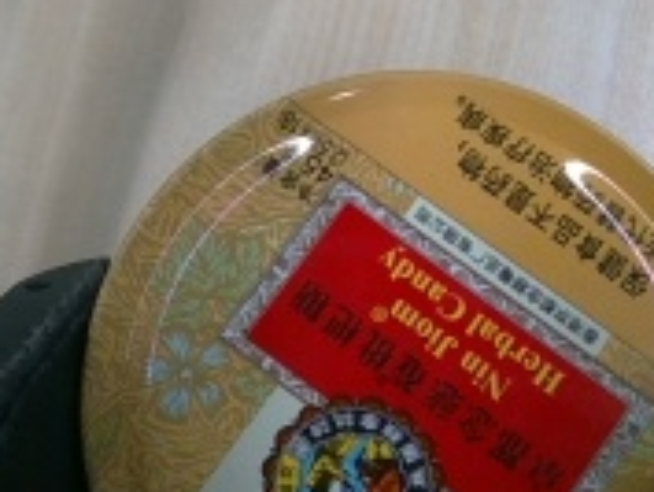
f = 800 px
1. Guess how far point (223, 338) is from the lens. Use cm. Roughly is fine.
8
2. Check whether the distance from the camera to the tin at pixel (419, 386) exceeds 14 cm. Answer yes or no.
no
3. Work out which of point (411, 149) and point (105, 120) is closer to the camera.
point (411, 149)
